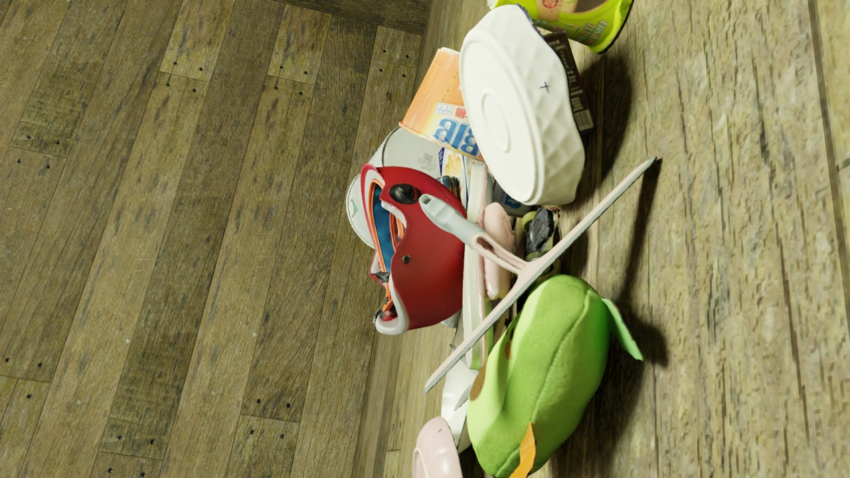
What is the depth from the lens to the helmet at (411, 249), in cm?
81.7
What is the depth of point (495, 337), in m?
0.70
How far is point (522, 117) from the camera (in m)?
0.59
